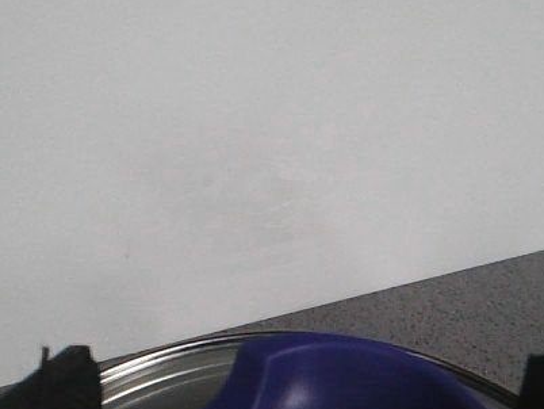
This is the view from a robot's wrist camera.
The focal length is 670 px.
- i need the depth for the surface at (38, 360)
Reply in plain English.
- Somewhere near 38.2 centimetres.
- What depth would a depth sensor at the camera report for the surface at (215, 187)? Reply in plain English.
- Approximately 37.4 centimetres.
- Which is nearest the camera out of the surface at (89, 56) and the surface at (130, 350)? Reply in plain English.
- The closer one is the surface at (89, 56).
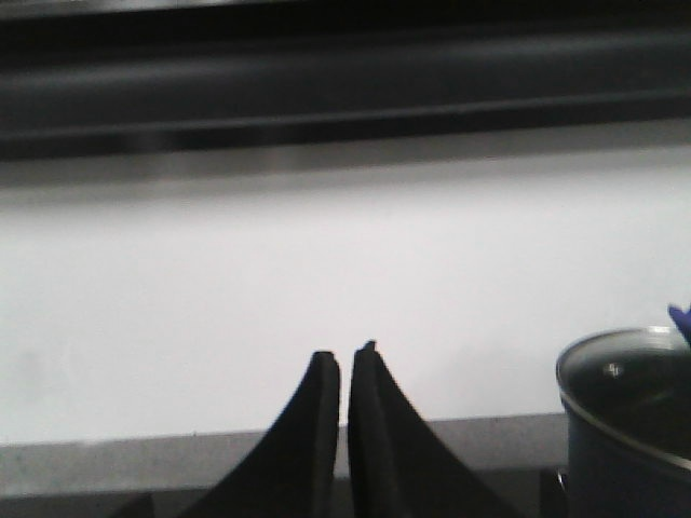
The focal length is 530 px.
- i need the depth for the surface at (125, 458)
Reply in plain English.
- Somewhere near 53.0 centimetres.
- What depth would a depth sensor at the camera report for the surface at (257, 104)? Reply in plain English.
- Approximately 44.1 centimetres.
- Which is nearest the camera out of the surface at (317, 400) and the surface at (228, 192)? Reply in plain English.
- The closer one is the surface at (317, 400).
